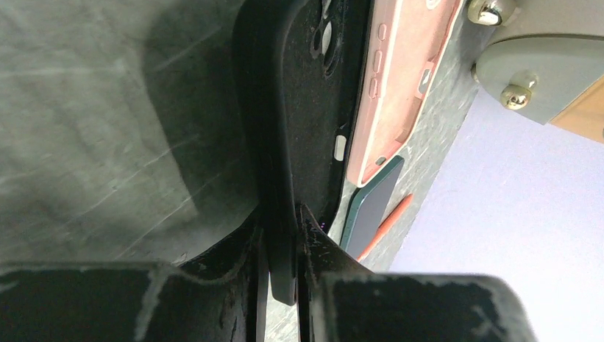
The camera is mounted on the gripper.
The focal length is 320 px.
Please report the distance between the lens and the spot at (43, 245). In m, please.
0.076m
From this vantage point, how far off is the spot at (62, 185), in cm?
7.2cm
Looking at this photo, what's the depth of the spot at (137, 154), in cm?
8.4cm
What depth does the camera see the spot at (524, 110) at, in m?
0.327m
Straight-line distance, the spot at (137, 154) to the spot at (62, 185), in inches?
0.7in
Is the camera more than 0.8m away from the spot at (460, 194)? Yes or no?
no
